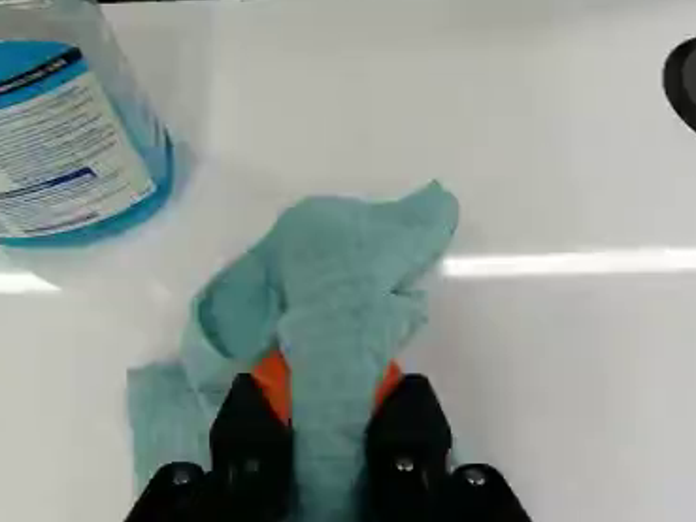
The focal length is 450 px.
the point at <647, 505> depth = 199 mm
sensor-to-point at <638, 394> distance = 218 mm
camera-to-point at <679, 483> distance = 204 mm
the point at <91, 308> observed depth = 213 mm
the point at <44, 441> z distance from camera = 189 mm
the point at <53, 347> depth from viewpoint = 204 mm
the point at <561, 490> camera range = 199 mm
